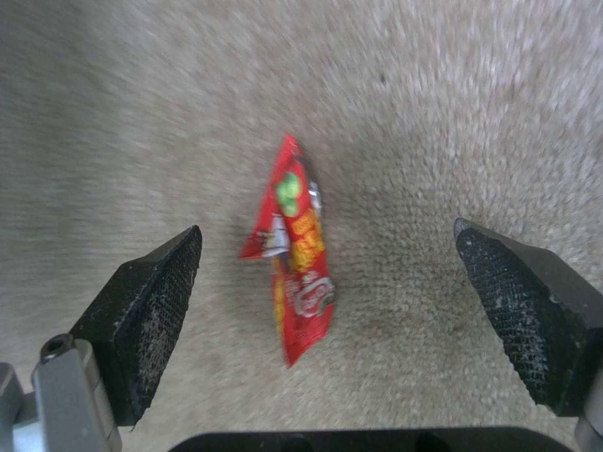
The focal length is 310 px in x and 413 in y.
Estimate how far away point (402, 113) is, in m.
0.143
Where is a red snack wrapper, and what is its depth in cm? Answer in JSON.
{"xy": [287, 234], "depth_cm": 14.9}
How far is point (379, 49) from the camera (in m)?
0.140
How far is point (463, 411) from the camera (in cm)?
16.2
